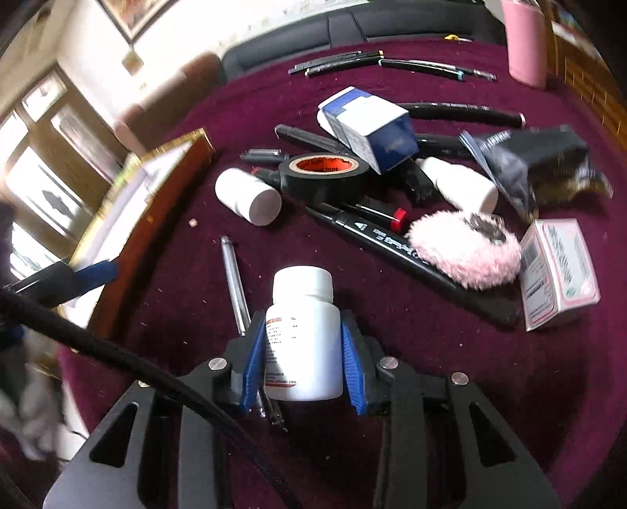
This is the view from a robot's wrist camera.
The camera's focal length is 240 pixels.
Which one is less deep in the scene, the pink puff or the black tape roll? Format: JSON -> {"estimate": "pink puff"}
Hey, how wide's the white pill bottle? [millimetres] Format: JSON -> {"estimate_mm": 32}
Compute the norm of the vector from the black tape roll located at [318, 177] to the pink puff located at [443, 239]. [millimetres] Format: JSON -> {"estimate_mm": 81}
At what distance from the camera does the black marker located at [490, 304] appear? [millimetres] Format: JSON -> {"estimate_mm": 87}
